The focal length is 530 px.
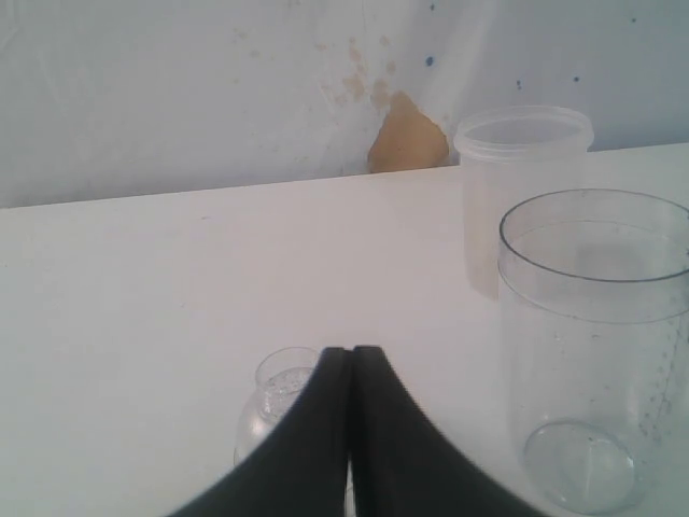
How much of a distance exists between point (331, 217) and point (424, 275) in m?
0.15

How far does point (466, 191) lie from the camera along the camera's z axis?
41.8 cm

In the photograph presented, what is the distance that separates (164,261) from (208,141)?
19.3cm

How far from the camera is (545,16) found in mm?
575

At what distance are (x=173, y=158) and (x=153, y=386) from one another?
0.37 m

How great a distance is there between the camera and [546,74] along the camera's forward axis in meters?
0.61

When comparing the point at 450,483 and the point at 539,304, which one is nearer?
the point at 450,483

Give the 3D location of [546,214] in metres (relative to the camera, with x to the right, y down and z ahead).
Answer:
(0.106, -0.010, 0.276)

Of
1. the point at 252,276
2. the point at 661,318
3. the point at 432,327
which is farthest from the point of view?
the point at 252,276

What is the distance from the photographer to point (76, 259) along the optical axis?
22.01 inches

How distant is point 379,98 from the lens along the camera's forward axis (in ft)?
2.05

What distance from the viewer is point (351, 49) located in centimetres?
59.8

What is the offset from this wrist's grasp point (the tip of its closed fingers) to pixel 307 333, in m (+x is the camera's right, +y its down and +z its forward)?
(-0.029, 0.045, 0.291)

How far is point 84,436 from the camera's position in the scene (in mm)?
345

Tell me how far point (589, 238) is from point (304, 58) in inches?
16.50

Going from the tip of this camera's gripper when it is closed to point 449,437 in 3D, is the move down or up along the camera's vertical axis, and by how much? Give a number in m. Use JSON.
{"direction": "down", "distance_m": 0.087}

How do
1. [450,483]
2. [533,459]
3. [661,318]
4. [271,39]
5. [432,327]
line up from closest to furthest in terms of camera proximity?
[450,483], [661,318], [533,459], [432,327], [271,39]

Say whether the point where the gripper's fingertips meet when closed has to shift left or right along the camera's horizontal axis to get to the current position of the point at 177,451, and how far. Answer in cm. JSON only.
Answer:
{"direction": "left", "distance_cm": 10.3}

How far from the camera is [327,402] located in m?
0.09

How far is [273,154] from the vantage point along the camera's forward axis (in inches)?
26.32

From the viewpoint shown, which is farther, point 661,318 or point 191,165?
point 191,165

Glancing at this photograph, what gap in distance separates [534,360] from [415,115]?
1.459 feet

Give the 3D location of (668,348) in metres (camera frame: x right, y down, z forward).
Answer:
(0.129, 0.045, 0.212)

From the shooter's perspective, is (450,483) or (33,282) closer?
(450,483)

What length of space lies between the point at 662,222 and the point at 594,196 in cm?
3.3

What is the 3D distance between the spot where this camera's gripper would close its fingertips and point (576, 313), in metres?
0.13

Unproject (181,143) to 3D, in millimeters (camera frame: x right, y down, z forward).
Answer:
(-202, -114, 665)
